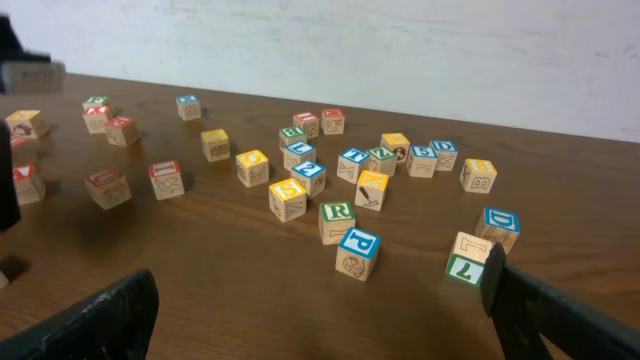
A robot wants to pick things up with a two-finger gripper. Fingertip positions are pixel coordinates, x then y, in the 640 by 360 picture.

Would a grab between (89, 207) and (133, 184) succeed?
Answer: Yes

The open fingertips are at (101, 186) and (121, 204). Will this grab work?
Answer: Yes

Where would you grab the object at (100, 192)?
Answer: [[82, 202], [138, 189]]

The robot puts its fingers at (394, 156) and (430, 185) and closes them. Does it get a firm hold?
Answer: No

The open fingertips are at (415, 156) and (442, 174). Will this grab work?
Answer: Yes

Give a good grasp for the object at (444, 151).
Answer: [[400, 164], [439, 173]]

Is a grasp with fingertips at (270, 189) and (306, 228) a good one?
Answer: Yes

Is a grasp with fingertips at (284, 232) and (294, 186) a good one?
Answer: No

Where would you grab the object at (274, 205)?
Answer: [[260, 223], [321, 202]]

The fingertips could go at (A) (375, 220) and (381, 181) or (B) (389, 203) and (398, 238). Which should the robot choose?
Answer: A

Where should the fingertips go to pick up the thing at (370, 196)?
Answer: [[348, 191], [392, 203]]

